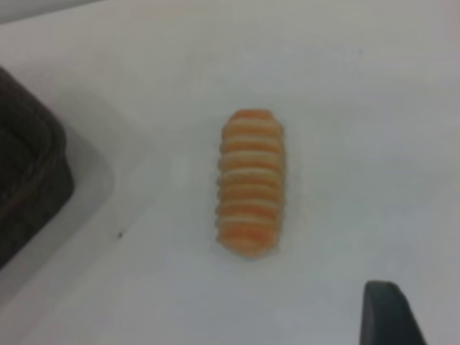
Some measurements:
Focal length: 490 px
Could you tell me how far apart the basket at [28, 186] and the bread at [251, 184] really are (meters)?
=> approximately 0.200 m
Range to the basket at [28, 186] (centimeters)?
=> approximately 44.9 cm
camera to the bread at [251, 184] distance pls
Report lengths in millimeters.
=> approximately 442 mm
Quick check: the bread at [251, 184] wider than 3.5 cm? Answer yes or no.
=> yes
